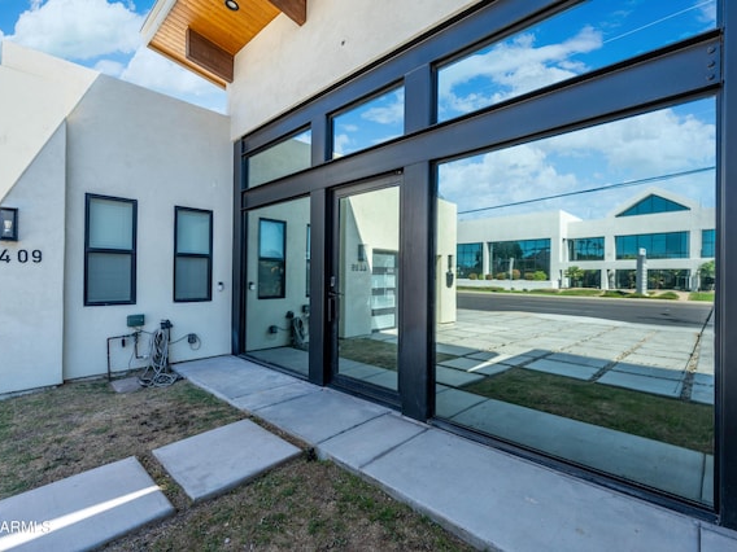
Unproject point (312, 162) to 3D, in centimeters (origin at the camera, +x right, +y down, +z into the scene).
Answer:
(-66, -134, 426)

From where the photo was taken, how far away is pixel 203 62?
5534mm

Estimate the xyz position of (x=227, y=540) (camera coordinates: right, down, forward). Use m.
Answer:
(-0.70, 1.33, 1.82)

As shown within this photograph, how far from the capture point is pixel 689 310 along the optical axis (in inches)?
108

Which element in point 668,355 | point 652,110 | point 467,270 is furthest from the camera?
point 668,355

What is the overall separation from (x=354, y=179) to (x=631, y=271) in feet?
8.59

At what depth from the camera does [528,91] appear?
2.59 m

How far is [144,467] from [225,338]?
3.21 meters

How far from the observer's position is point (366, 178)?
365cm

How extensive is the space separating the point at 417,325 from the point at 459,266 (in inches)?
31.0

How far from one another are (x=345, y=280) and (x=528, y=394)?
2.42 meters

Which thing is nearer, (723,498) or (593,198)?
(723,498)

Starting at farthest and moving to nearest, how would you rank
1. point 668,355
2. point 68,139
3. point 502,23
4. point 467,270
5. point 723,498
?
point 668,355 > point 68,139 > point 467,270 > point 502,23 > point 723,498

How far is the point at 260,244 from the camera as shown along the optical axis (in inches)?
224

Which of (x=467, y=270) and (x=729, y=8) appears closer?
(x=729, y=8)

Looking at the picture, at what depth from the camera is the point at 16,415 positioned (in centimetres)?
336

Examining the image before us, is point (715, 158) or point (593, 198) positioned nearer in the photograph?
point (715, 158)

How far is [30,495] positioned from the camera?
2.14 meters

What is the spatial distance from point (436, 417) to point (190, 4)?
5953 millimetres

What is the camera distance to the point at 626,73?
7.14ft

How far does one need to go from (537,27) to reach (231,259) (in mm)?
4817

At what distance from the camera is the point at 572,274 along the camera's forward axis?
318cm

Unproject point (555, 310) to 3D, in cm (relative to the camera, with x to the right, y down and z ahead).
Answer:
(240, 44, 455)
